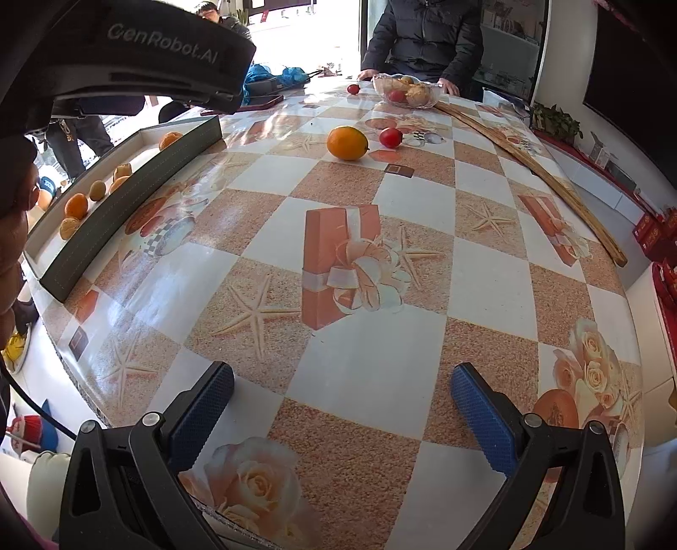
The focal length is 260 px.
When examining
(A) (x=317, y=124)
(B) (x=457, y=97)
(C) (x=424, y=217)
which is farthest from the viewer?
(B) (x=457, y=97)

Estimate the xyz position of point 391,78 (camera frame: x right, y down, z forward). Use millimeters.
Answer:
(94, -396, 365)

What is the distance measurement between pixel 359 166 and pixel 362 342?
16.6 cm

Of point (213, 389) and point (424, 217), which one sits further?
point (424, 217)

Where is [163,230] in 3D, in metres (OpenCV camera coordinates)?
(-0.144, -0.047, 0.171)

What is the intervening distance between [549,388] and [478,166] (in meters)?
0.23

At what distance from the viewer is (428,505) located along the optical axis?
0.07 m

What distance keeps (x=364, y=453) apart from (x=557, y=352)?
0.12 m

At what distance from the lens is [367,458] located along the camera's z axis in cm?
9.0

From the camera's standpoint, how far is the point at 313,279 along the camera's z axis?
144 mm

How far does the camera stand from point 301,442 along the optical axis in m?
0.09

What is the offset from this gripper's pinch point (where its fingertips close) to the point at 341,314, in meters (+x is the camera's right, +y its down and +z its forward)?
(-0.001, -0.023, 0.002)

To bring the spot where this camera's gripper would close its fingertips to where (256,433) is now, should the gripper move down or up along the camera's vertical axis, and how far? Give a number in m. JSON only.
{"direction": "down", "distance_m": 0.025}

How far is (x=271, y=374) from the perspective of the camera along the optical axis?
0.11 meters

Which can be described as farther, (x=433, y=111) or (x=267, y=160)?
(x=433, y=111)

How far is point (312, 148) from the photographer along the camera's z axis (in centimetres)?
24.1

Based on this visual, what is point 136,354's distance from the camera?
112 millimetres

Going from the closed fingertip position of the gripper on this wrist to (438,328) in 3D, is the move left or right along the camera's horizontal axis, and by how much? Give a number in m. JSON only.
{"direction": "right", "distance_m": 0.049}

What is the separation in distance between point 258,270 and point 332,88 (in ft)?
1.65

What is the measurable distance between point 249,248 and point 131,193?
16.5 centimetres

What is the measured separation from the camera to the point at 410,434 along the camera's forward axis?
0.314 feet

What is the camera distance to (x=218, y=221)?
0.576ft

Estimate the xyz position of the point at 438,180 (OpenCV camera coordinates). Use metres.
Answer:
(0.087, -0.098, 0.208)

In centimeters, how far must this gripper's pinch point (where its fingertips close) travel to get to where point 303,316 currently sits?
3.0

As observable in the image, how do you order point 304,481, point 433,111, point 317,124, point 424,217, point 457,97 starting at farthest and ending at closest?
point 457,97
point 433,111
point 317,124
point 424,217
point 304,481

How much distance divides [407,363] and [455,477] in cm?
5.9

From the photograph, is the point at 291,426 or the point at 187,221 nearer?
the point at 291,426
